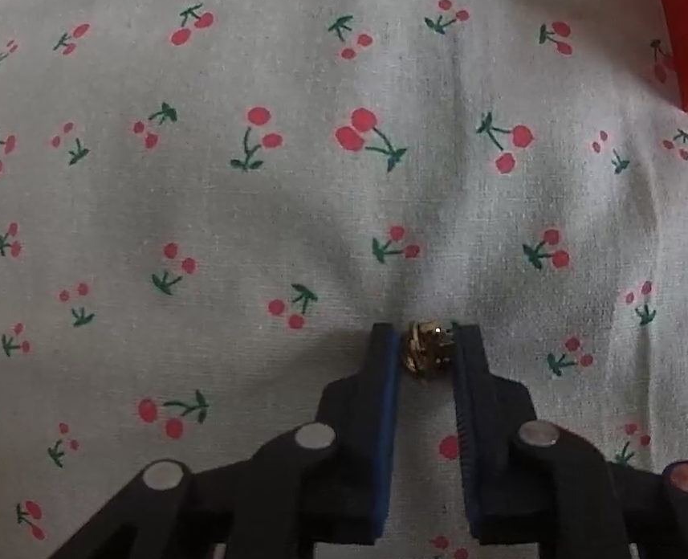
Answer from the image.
Depth of pixel x=249, y=354 from the viewer?
=> ~117 mm.
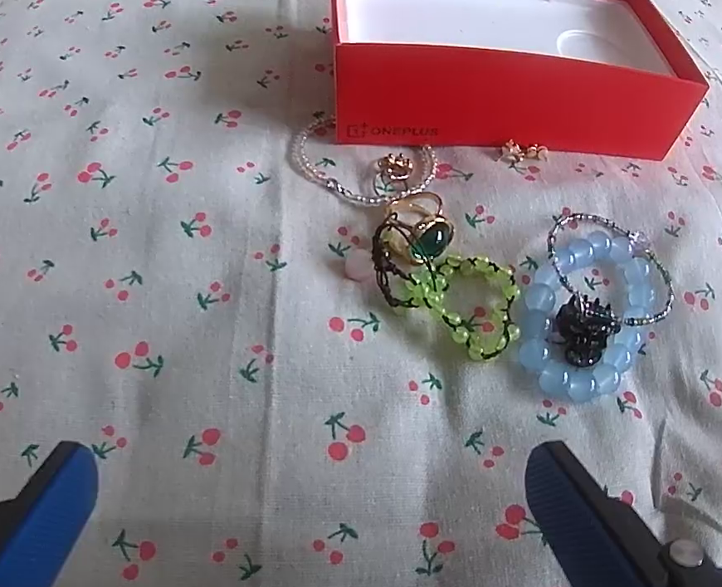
Depth of pixel x=394, y=263 from the viewer?
=> ~191 mm.
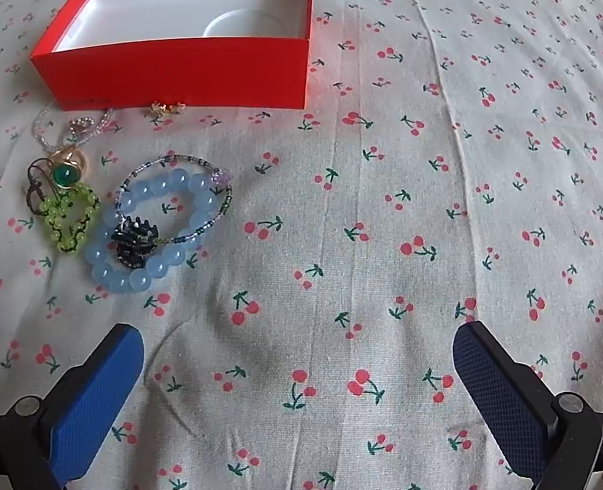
Depth of pixel x=319, y=241 from the viewer?
=> ~182 mm.
